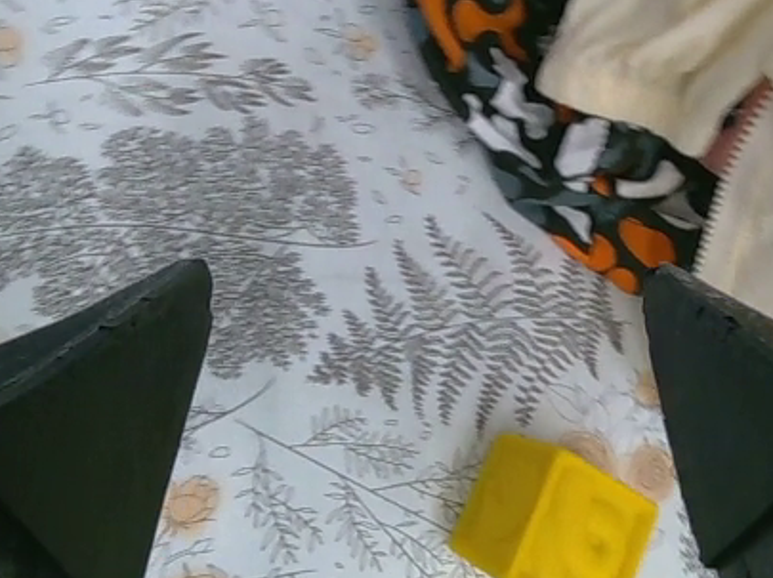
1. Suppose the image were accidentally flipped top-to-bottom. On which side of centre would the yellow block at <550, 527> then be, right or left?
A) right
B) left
A) right
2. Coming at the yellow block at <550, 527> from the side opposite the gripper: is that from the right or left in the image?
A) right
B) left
A) right
